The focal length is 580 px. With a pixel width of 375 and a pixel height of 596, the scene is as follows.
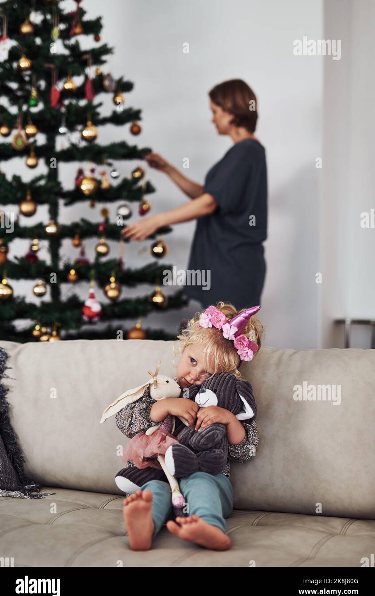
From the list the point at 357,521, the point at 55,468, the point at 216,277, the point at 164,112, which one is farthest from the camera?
the point at 164,112

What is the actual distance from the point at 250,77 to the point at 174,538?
280cm

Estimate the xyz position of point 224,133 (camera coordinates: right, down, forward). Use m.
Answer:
(0.20, -0.88, 3.08)

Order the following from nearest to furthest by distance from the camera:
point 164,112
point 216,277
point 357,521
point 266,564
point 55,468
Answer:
point 266,564, point 357,521, point 55,468, point 216,277, point 164,112

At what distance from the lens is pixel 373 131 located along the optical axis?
10.6 feet

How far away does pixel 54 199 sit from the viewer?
2.63m

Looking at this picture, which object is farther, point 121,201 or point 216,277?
point 121,201

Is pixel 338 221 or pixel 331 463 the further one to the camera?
pixel 338 221

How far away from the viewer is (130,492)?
131 centimetres

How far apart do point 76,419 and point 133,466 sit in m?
0.27

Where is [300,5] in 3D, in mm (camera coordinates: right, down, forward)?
(613, -1592, 3146)

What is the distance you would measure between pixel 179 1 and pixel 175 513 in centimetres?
311

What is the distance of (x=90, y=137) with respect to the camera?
2581mm

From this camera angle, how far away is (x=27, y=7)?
2576 mm

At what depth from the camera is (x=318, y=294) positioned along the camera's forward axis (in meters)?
3.20

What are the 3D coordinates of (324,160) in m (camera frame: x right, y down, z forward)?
(0.76, -0.76, 3.20)

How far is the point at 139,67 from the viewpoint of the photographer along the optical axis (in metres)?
3.48

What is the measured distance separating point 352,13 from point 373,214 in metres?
1.16

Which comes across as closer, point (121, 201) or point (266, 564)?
point (266, 564)

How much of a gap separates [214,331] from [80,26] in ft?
6.19

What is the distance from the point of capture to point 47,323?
258 cm

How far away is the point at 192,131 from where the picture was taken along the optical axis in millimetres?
3418

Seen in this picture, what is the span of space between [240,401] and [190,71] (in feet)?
8.64
